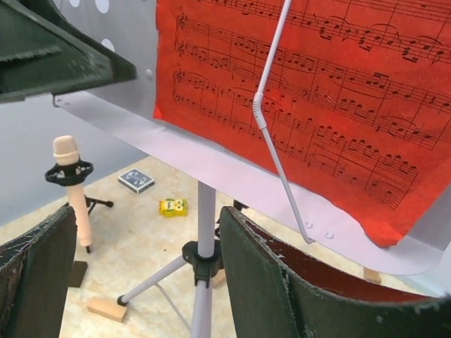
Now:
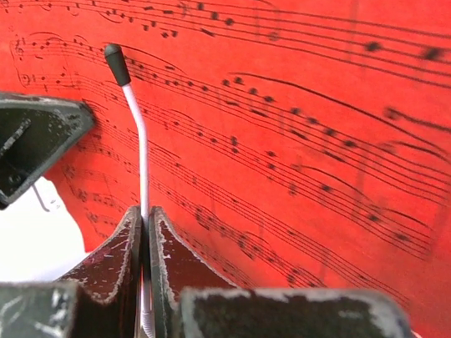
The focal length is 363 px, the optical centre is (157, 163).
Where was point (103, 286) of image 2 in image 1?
on the gripper
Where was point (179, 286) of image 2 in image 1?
on the gripper
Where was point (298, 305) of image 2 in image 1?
on the gripper
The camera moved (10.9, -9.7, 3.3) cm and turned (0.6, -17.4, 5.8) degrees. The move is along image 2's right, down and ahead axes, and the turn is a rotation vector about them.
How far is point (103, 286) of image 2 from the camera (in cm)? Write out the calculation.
In image 1: it moves with the camera, so can't triangulate
Estimated depth ≈ 7.2 cm
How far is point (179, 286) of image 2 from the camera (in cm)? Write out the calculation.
In image 1: it moves with the camera, so can't triangulate
Estimated depth ≈ 7.2 cm
